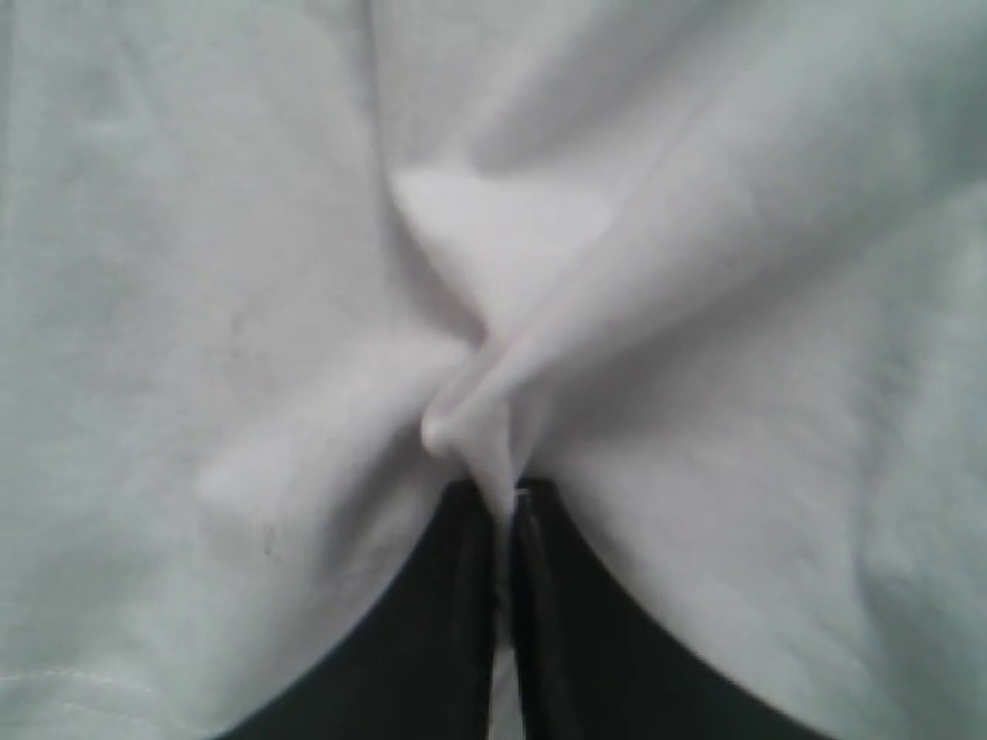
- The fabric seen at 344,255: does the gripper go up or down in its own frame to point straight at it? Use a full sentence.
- In gripper coordinates, the vertical direction toward the fabric seen at 344,255 is up.
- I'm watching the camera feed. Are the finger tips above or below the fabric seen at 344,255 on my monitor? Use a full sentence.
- In the image, the finger tips are below the fabric seen at 344,255.
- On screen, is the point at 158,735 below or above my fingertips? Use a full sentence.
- In the shot, the point at 158,735 is below the fingertips.
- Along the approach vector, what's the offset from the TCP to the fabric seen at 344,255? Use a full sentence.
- Projected onto the approach axis, the distance from the fingertips to the fabric seen at 344,255 comes to 1.8 cm.
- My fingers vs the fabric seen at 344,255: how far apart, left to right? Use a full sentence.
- Relative to the jaws, the side-to-side position of the fabric seen at 344,255 is 2.5 cm left.
